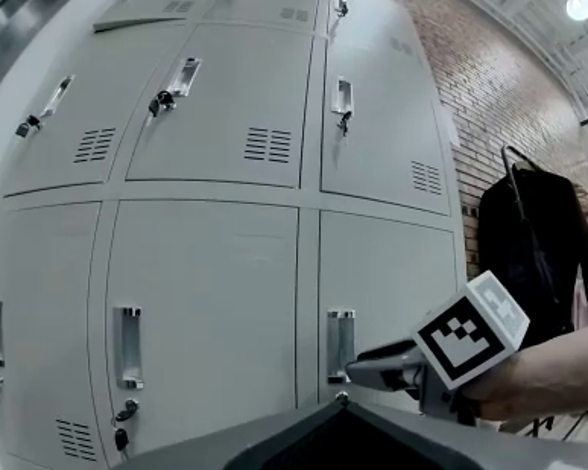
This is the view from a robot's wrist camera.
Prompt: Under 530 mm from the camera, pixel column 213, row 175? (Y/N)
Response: Y

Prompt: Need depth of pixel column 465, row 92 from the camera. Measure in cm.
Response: 122.7 cm

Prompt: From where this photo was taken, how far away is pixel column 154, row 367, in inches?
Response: 9.8 in

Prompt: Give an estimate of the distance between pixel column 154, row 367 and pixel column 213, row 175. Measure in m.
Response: 0.271 m

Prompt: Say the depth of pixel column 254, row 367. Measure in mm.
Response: 266 mm

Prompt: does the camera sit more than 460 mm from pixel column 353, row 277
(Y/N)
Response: N

